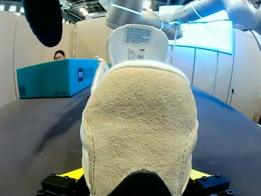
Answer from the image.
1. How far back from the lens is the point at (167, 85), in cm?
about 6.8 centimeters
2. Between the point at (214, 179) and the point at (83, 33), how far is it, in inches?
about 118.4 inches
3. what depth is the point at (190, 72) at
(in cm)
about 208.2 centimeters
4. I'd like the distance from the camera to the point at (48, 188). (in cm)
about 5.8 centimeters
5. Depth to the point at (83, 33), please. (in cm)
about 246.2 centimeters
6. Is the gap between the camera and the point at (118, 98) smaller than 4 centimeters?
no
